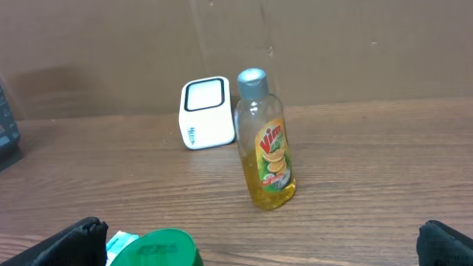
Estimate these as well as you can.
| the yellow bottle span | 6.5 inches |
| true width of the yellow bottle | 2.2 inches |
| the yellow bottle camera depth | 13.0 inches |
